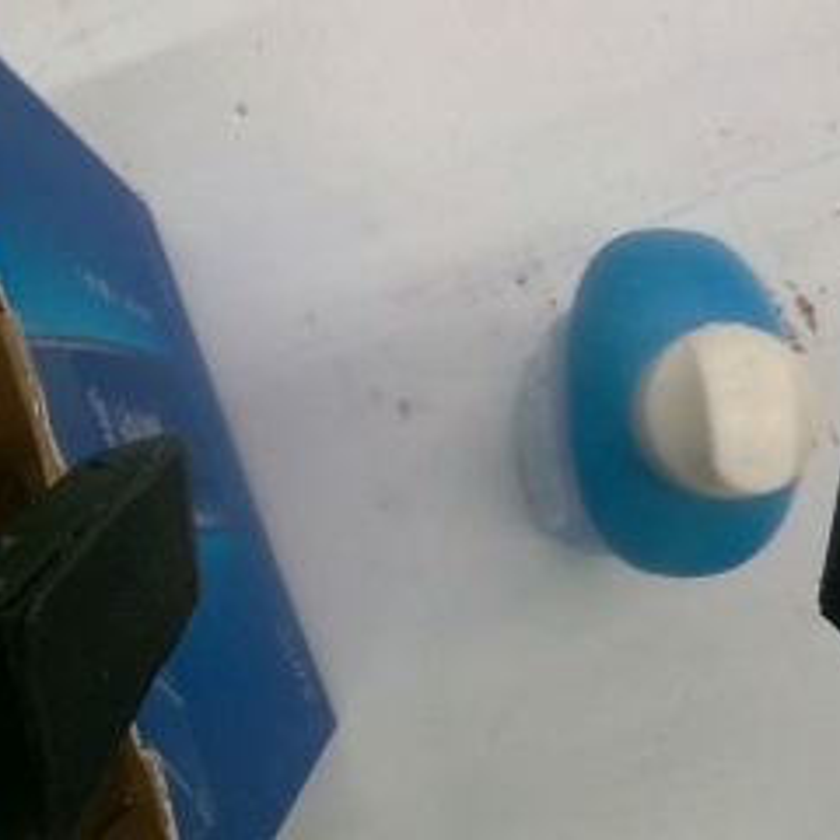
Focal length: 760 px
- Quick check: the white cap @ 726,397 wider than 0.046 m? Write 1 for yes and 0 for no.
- 0
